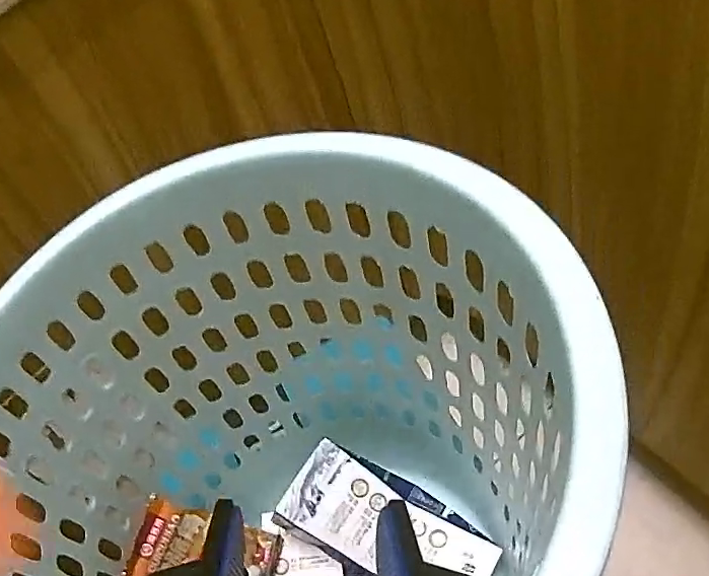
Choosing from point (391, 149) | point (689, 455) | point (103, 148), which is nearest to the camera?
point (391, 149)

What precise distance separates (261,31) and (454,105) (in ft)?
0.65

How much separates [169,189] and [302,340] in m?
0.11

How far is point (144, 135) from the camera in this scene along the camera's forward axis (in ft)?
1.65

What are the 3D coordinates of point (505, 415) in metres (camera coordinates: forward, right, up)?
(0.264, 0.066, -0.054)

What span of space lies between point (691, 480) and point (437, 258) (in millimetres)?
574

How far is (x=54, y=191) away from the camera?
0.47m

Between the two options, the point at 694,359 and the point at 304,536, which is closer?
the point at 304,536

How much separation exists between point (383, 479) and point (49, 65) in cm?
38.4

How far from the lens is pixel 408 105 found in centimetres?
65.2

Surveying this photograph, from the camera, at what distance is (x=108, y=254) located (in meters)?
0.28

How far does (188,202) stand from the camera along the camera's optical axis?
279 millimetres

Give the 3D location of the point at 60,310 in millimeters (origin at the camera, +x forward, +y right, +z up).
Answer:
(274, -139, -8)

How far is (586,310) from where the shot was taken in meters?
0.17

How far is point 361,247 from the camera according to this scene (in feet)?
0.92

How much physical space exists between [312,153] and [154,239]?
0.292 ft

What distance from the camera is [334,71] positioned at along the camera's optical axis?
60.0cm

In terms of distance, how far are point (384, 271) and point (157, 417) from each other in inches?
6.03

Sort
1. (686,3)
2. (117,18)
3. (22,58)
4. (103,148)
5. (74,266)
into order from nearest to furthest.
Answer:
(74,266), (686,3), (22,58), (117,18), (103,148)

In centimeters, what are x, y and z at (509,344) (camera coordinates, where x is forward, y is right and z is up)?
(22.9, 5.8, -2.0)

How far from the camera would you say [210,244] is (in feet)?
0.97

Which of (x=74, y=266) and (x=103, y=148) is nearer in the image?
(x=74, y=266)

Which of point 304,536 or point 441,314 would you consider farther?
point 304,536
